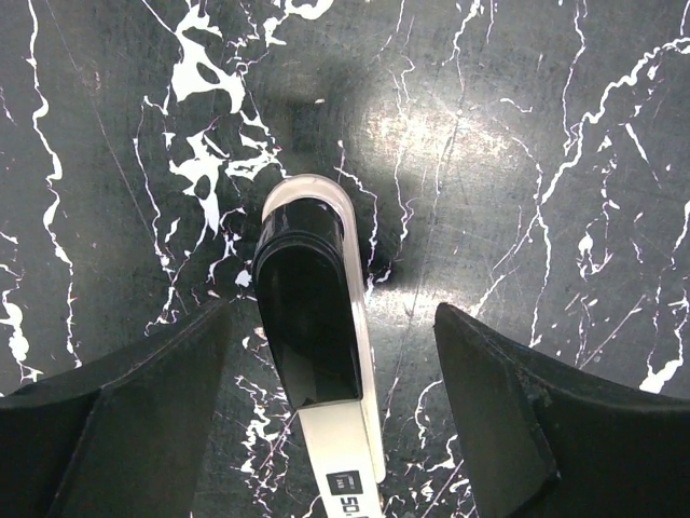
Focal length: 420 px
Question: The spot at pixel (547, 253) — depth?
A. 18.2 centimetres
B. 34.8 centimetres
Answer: A

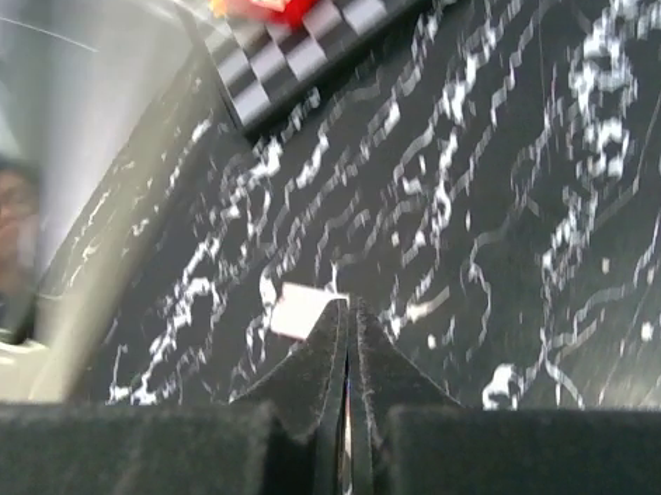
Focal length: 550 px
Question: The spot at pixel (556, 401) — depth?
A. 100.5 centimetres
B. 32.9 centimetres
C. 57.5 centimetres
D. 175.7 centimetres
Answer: B

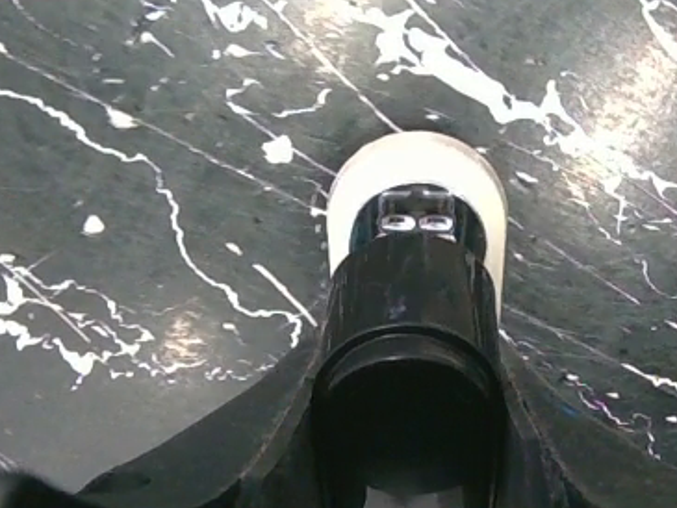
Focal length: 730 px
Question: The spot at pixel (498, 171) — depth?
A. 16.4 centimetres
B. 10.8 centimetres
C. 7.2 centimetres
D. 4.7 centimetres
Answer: A

